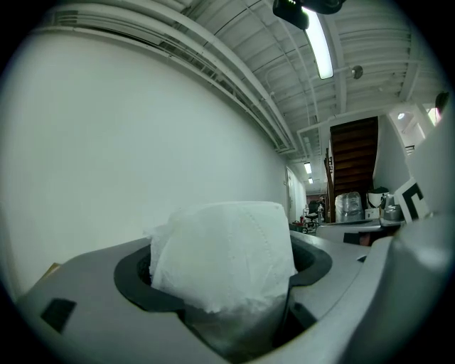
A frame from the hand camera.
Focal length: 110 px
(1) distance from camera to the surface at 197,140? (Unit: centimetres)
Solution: Around 95.3 centimetres.
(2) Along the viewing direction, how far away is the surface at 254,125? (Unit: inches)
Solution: 76.0 inches or so.
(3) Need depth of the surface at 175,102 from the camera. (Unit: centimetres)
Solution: Estimated at 81.8 centimetres.
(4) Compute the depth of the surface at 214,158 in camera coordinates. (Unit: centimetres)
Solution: The camera is 107.8 centimetres from the surface at 214,158.
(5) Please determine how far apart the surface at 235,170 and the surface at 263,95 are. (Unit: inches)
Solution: I'd say 45.5 inches.
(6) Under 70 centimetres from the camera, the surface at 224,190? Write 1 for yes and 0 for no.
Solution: 0
